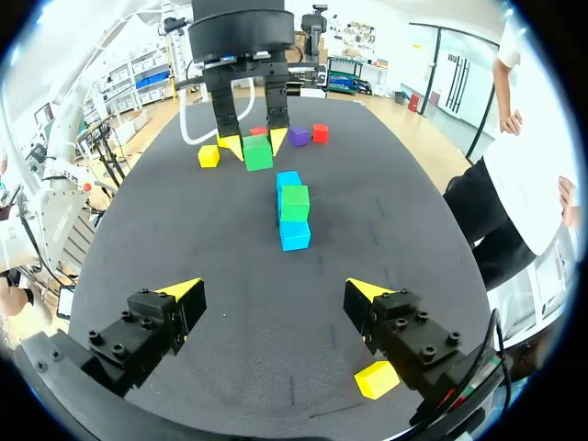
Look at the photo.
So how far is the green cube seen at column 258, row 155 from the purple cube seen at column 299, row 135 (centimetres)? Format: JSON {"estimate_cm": 18.8}
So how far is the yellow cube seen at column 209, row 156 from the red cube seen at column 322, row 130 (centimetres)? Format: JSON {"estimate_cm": 23.2}
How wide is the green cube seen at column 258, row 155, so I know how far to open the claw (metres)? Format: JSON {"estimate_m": 0.030}
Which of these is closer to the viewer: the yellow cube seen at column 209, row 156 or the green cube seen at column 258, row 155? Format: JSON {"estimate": "green cube"}
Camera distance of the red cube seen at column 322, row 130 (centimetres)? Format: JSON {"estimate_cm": 37.4}
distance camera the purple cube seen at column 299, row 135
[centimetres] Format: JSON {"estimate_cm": 36.2}
